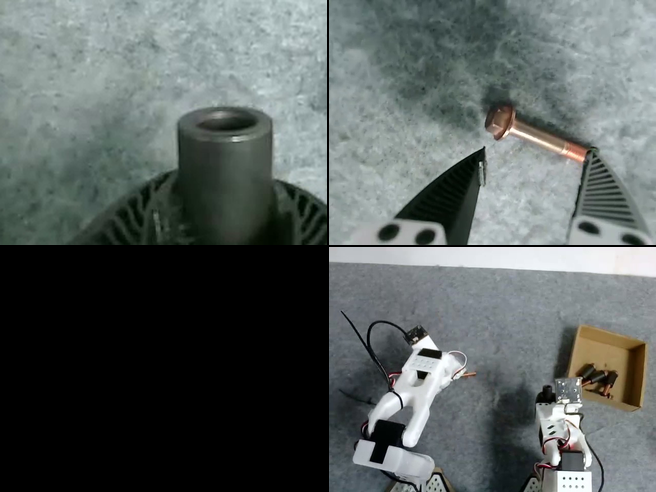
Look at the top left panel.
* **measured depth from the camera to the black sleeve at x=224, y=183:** 107 millimetres
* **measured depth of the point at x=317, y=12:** 190 millimetres
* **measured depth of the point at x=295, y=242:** 104 millimetres
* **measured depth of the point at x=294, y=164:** 168 millimetres
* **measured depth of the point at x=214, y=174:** 107 millimetres
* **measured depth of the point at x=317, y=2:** 191 millimetres
